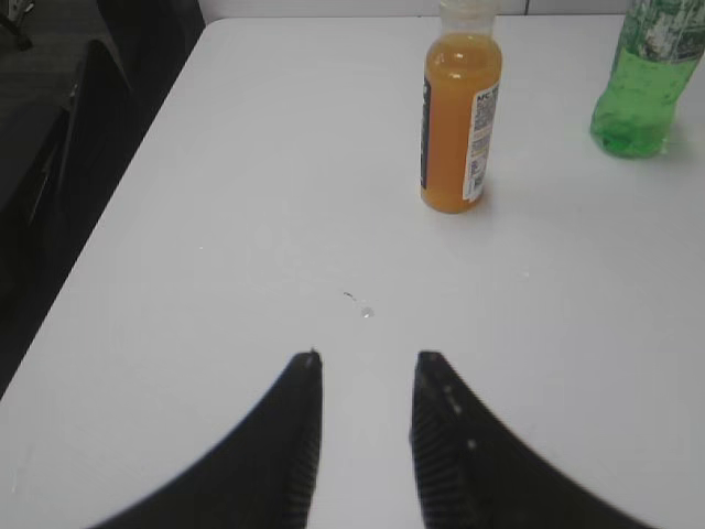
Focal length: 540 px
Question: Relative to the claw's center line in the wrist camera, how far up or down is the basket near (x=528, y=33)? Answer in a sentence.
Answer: The camera can't see the basket from here.

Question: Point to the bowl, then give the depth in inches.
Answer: I can't find the bowl in this picture.

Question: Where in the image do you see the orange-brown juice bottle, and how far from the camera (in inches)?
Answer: (x=462, y=116), 14.4in

